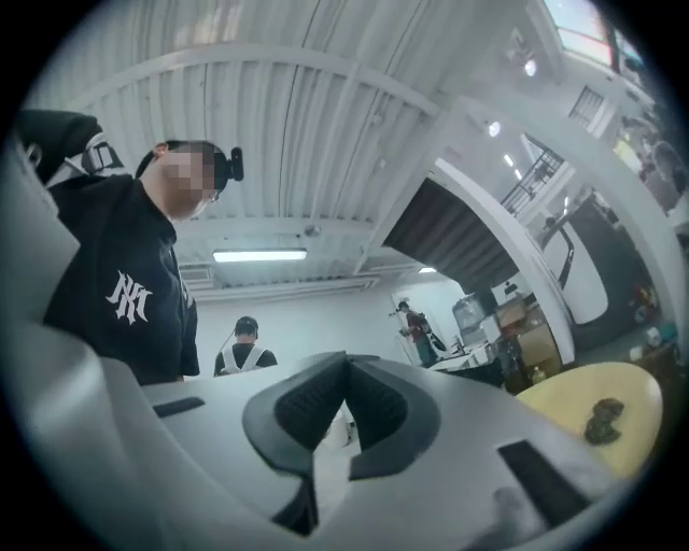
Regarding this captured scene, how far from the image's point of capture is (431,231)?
236.0 centimetres

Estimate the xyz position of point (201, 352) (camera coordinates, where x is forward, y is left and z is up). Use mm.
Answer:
(2114, 2467, -1368)

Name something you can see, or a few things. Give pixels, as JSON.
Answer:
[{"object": "table", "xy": [634, 393]}]

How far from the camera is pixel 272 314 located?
2.92 metres

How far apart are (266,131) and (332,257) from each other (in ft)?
6.71

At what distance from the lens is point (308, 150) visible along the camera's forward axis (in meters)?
1.35

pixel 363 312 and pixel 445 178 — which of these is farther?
pixel 363 312

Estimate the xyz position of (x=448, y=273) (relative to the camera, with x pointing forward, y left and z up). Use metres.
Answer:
(2.821, -2.015, -0.002)

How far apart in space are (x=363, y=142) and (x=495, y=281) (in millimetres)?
2232

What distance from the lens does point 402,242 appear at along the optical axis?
105.31 inches

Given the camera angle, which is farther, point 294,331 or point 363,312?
point 363,312

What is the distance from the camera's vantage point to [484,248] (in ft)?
7.10

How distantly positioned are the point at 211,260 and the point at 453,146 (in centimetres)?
448.8

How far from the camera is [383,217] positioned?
7.056 feet

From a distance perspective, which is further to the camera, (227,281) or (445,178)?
(227,281)

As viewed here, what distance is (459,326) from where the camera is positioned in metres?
2.10

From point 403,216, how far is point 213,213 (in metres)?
2.58

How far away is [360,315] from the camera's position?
11.241 ft
